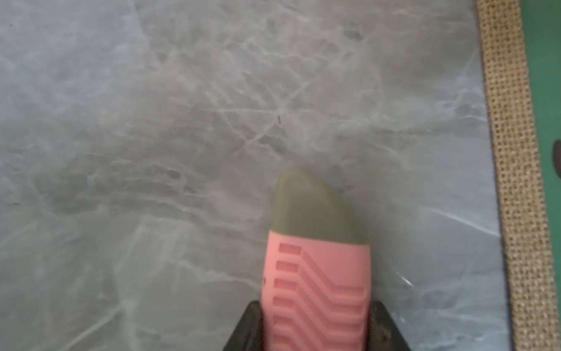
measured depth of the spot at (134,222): 0.106 m
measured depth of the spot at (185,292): 0.105 m
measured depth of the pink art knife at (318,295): 0.084 m
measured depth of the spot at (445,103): 0.103 m
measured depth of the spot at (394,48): 0.105 m
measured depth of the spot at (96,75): 0.108 m
